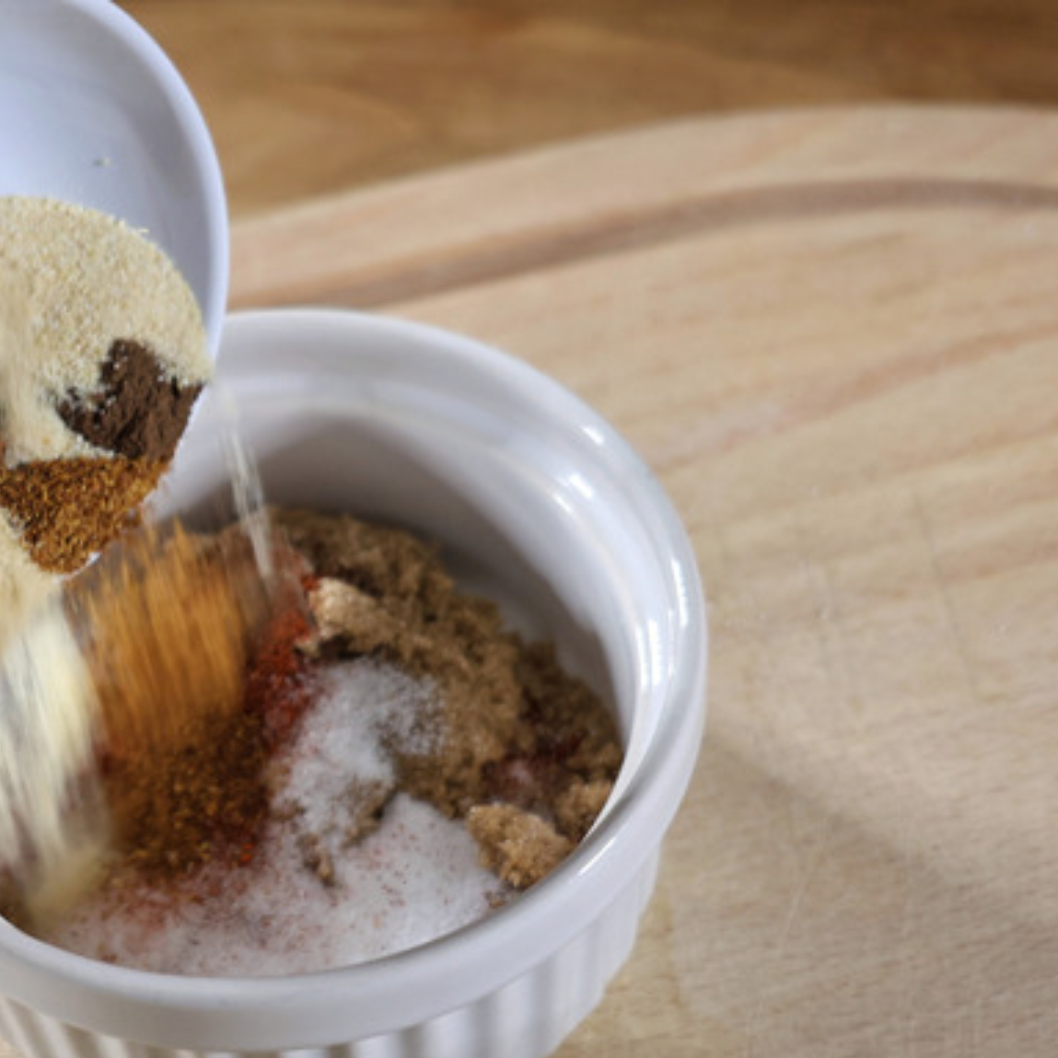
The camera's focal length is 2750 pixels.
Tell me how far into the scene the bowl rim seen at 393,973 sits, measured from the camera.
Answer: 26.6 centimetres.
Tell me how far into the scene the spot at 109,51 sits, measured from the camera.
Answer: 28.6 centimetres.
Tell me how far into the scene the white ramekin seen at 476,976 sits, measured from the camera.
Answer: 27.0 centimetres.
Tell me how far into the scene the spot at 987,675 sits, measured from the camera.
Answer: 33.5 centimetres.
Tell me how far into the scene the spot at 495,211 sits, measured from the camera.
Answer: 39.1 centimetres.
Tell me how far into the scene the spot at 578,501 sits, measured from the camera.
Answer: 30.8 centimetres.
